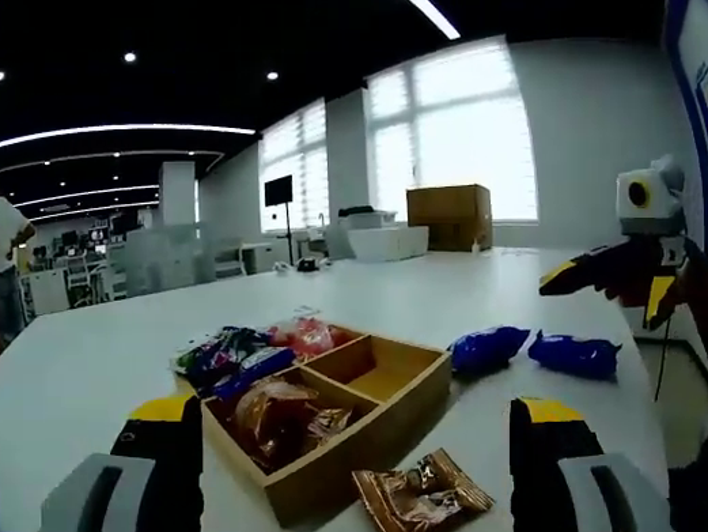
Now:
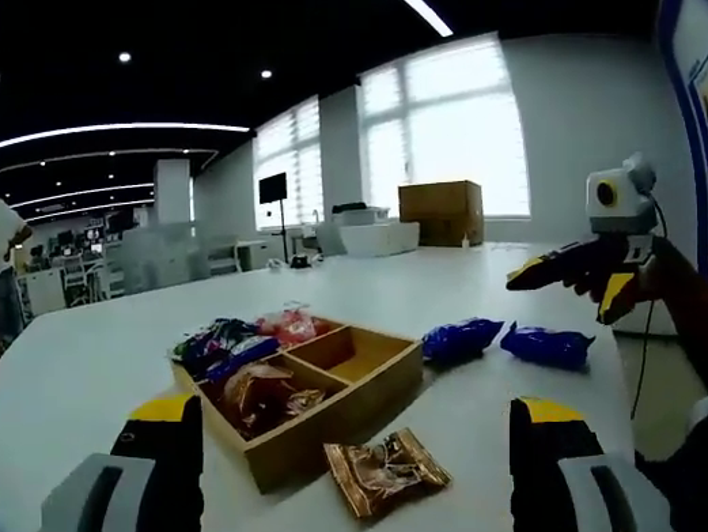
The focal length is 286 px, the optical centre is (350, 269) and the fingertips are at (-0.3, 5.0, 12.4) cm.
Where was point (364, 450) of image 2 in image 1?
[399, 477]
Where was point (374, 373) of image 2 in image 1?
[405, 389]
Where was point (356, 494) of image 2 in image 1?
[393, 527]
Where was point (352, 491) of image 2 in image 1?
[388, 525]
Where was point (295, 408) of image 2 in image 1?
[317, 431]
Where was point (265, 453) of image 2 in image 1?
[286, 484]
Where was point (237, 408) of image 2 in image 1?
[252, 434]
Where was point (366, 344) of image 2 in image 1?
[387, 355]
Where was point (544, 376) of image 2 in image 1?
[570, 385]
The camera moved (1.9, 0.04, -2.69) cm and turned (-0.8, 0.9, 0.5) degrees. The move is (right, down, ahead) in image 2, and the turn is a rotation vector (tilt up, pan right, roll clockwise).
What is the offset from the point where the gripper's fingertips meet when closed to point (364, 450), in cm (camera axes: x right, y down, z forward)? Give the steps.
Match in image 1: (399, 477)
Lens distortion: too large to triangulate
Estimated depth ≈ 17.1 cm
Right of the camera ≈ 1.0 cm
Down from the camera ≈ 12.7 cm
From the fingertips = (right, down, depth) − fingertips = (1.0, 12.7, 17.1) − (-0.3, 5.0, 12.4) = (1.3, 7.7, 4.7) cm
Between the fingers? no
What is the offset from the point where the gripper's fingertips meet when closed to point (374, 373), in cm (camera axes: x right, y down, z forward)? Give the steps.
Match in image 1: (405, 389)
Lens distortion: too large to triangulate
Estimated depth ≈ 22.8 cm
Right of the camera ≈ 2.0 cm
Down from the camera ≈ 8.7 cm
From the fingertips = (right, down, depth) − fingertips = (2.0, 8.7, 22.8) − (-0.3, 5.0, 12.4) = (2.3, 3.7, 10.4) cm
Between the fingers? no
